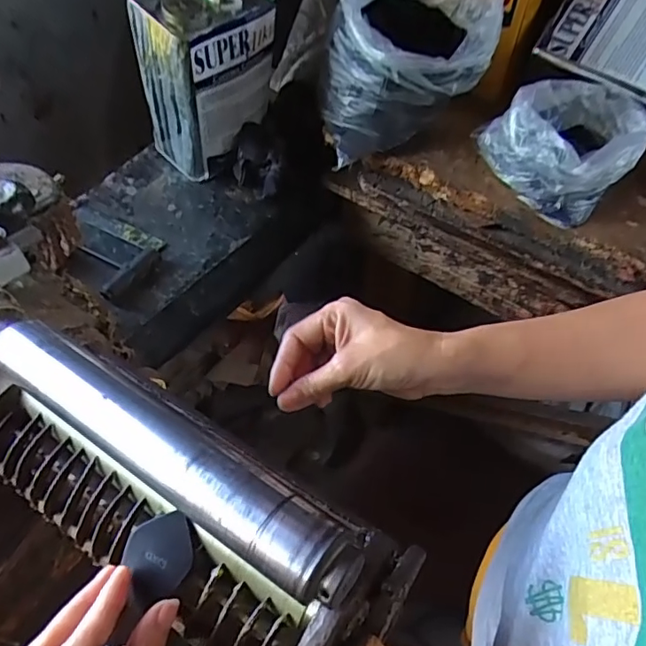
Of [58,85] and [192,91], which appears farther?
[58,85]

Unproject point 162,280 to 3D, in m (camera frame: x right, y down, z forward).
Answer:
(-0.214, -0.054, 0.736)

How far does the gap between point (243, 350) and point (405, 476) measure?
0.545 m

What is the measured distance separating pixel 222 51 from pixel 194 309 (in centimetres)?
32.8

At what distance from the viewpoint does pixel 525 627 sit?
0.923 ft

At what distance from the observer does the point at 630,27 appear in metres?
0.863

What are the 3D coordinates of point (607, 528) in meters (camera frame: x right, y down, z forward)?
(0.136, 0.098, 0.237)

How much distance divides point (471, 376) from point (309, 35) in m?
1.008

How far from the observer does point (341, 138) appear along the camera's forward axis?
78.5 cm

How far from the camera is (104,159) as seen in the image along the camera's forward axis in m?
1.199

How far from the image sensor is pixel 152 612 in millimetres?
264

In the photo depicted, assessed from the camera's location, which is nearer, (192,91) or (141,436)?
(141,436)

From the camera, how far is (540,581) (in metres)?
0.279

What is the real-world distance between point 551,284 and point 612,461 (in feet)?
1.737

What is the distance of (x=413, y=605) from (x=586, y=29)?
1.126 meters

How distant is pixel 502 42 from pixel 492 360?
2.455ft

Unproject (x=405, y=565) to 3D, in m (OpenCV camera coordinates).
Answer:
(0.044, 0.129, 0.269)

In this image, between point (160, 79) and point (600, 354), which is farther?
point (160, 79)

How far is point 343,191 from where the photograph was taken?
841 mm

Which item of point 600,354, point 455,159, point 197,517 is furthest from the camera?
point 455,159

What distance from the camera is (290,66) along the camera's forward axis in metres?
1.146

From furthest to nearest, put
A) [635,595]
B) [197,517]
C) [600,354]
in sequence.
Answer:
[600,354], [197,517], [635,595]

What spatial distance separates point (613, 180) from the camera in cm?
70.9
